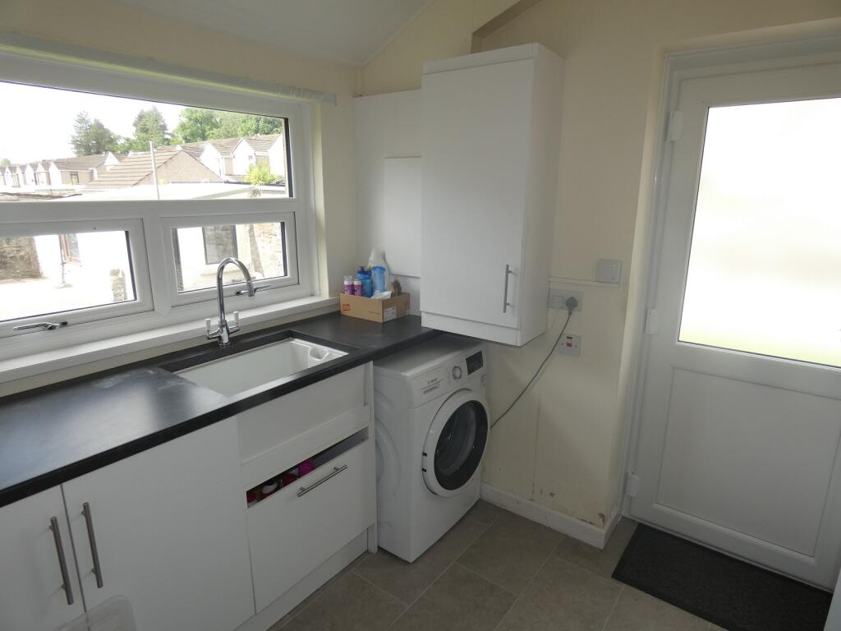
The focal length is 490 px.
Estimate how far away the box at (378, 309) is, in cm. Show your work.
Opposite edges: (339, 308), (409, 307)
Real span ≈ 36.1 cm
Apparent span = sqrt((409 - 339)^2 + (308 - 307)^2) = 70 px
Distance = focal length * real span / apparent span = 490 * 36.1 / 70 = 252.7 cm
